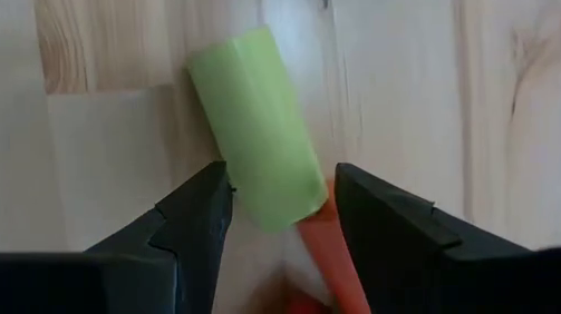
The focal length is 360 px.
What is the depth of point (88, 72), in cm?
12.4
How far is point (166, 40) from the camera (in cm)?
12.7
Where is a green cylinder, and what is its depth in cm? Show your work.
Pixel: (238, 70)
Edge pixels: (227, 41), (295, 221)
Size in pixels = sqrt((295 - 227)^2 + (221 - 41)^2) = 192 px
Physical size ≈ 5.7 cm
Depth = focal length * physical size / size in pixels = 360 * 5.7 / 192 = 10.7 cm
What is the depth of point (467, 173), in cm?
14.7
